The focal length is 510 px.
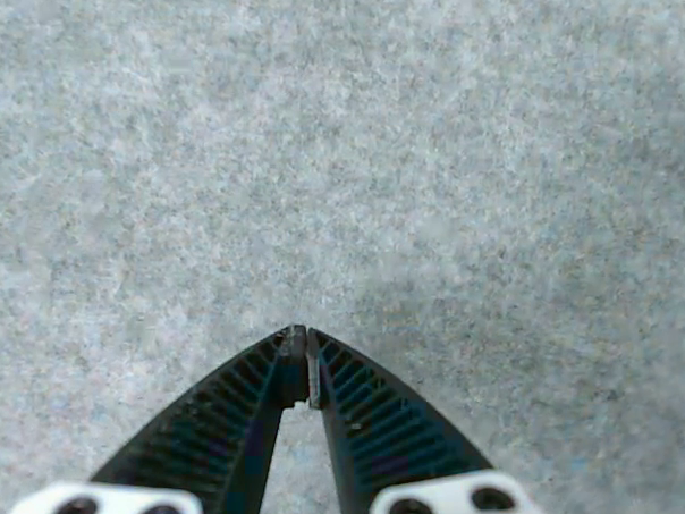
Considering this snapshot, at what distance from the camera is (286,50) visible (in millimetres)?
159

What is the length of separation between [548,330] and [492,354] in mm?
18

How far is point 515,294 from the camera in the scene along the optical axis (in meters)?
0.156

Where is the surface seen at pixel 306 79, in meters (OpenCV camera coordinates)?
(-0.011, -0.054, 0.158)

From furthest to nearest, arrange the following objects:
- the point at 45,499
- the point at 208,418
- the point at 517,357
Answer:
1. the point at 517,357
2. the point at 208,418
3. the point at 45,499

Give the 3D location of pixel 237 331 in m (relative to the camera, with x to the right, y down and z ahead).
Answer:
(-0.032, 0.023, 0.155)

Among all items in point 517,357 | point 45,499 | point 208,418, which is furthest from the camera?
point 517,357

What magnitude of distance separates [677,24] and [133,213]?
17.6cm

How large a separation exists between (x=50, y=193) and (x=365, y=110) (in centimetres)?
10.0

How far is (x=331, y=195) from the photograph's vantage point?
15.7 cm

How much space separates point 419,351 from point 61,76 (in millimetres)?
139

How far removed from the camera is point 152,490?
7.6cm

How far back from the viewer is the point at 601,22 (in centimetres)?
16.0

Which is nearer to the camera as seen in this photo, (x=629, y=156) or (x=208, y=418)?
(x=208, y=418)

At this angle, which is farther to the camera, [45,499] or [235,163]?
[235,163]

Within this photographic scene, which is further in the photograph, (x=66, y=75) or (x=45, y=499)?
(x=66, y=75)

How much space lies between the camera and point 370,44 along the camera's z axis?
15.9cm

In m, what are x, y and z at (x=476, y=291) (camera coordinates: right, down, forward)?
(0.040, 0.010, 0.156)

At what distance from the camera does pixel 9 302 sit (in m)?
0.156

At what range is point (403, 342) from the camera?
0.156m

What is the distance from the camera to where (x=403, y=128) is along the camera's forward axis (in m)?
0.158

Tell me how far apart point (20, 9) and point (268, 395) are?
14.6 centimetres
